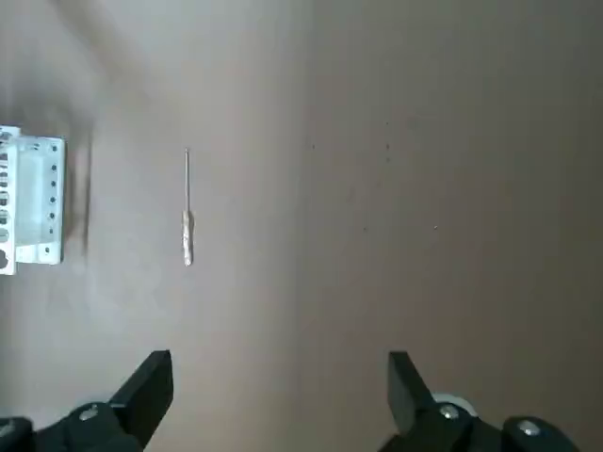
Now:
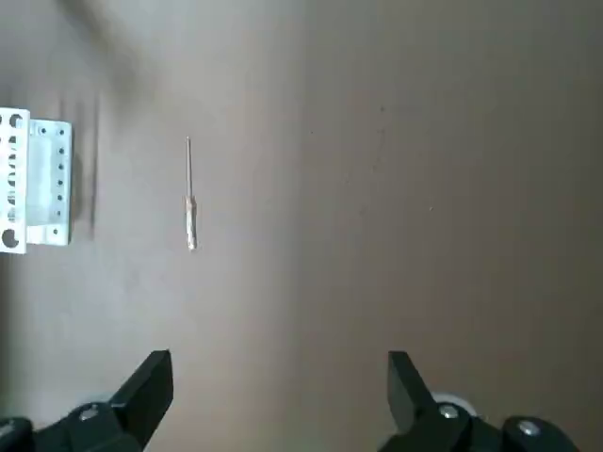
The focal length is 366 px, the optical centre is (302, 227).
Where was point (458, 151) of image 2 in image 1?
[461, 160]
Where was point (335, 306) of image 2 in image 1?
[338, 322]
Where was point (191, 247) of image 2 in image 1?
[188, 262]
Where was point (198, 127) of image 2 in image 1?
[194, 140]
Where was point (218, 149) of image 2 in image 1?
[214, 162]
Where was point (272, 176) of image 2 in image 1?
[271, 189]
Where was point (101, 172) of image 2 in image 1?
[95, 188]
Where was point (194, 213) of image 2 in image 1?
[191, 227]
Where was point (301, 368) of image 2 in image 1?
[304, 387]
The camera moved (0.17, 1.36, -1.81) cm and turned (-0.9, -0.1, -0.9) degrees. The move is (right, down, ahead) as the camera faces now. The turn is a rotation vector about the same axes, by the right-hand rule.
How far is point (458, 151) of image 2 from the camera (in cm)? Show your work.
In image 1: (461, 160)
Lens distortion: small
Without the rotation = (461, 160) rotated by (0.9, 0.1, 0.9) degrees = (463, 157)
Shift in y = 157 - 151 = 6 px, too small to triangulate
Depth by eye: about 59.1 cm
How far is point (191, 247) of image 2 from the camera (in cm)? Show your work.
In image 1: (188, 262)
Lens distortion: small
Without the rotation = (188, 262) rotated by (0.9, 0.1, 0.9) degrees = (188, 254)
Shift in y = 254 - 247 = 7 px, too small to triangulate
Depth by eye: about 63.9 cm
